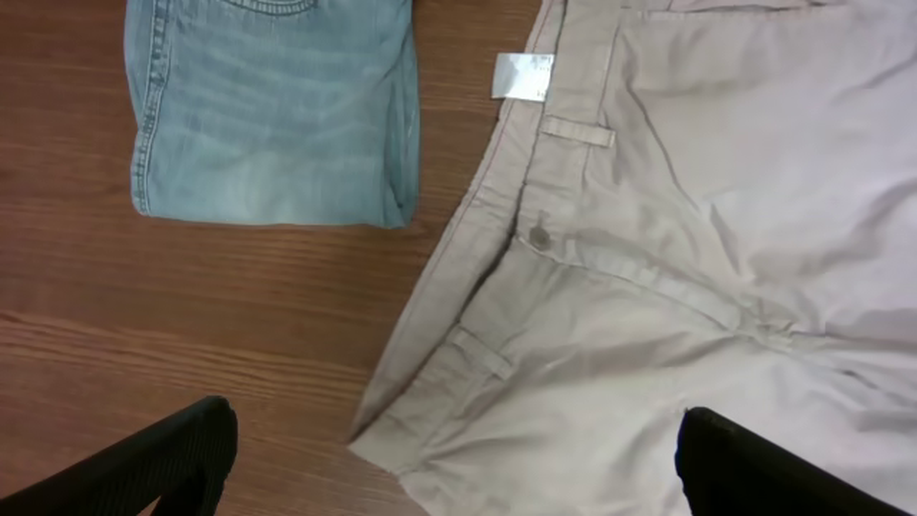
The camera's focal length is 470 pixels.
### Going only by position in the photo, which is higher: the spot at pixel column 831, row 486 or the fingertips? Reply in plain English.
In the photo, the fingertips appear higher than the spot at pixel column 831, row 486.

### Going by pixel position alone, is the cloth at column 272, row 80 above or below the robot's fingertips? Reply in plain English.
In the photo, the cloth at column 272, row 80 is above the robot's fingertips.

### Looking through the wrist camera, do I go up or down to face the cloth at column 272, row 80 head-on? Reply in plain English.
Pointing the TCP at the cloth at column 272, row 80 means moving it in the image up.

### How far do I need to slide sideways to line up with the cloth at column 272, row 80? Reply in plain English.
With respect to the gripper tips, the lateral displacement of the cloth at column 272, row 80 is 14.3 cm to the left.

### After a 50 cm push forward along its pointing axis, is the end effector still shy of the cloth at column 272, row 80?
No

